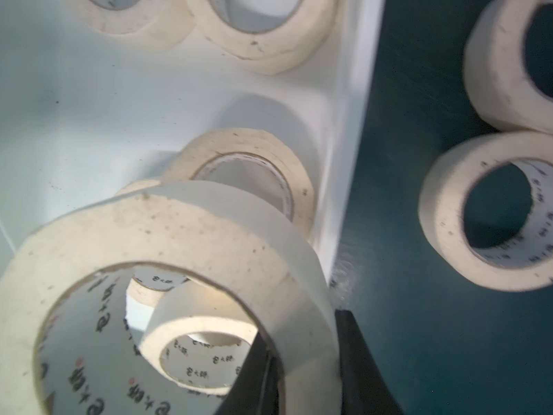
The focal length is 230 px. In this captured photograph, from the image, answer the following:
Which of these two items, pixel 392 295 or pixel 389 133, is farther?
pixel 392 295

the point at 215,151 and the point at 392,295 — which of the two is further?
the point at 392,295

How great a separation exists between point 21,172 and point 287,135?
29.9 centimetres

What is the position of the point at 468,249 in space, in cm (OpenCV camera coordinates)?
(15.5, 3.1, 17.4)

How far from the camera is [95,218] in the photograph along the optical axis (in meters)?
0.070

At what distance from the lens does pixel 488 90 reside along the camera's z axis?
162 mm

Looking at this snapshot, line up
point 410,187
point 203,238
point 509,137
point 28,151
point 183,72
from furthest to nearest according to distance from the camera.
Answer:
1. point 28,151
2. point 183,72
3. point 410,187
4. point 509,137
5. point 203,238

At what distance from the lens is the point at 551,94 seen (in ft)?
0.569

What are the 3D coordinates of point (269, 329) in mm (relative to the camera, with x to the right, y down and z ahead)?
(-2, 32, 68)

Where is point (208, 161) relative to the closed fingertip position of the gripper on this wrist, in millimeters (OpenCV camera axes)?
(-60, -81, 86)

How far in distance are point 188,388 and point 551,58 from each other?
33.3cm

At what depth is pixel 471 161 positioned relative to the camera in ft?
0.539

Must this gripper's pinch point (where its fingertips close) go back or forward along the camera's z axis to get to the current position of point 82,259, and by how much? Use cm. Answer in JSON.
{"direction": "back", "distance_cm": 2.2}

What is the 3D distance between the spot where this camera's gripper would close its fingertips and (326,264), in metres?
0.058

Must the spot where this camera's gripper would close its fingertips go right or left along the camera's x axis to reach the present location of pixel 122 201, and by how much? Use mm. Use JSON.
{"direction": "left", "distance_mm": 51}

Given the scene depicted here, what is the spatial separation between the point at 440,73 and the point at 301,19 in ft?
0.417

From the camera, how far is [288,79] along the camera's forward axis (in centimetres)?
21.1

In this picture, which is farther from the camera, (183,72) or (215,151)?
(183,72)

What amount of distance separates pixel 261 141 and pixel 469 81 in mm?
178

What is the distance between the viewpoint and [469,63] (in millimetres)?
173

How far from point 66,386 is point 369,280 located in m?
0.219

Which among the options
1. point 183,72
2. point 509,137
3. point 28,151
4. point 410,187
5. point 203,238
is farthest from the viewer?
point 28,151

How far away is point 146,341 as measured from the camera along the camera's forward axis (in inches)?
7.59

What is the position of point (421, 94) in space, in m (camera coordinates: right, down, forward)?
(0.129, -0.094, 0.193)

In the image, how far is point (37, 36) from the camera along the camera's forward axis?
9.83 inches

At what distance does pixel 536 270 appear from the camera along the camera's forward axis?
0.165 metres

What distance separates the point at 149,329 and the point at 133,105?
0.644ft
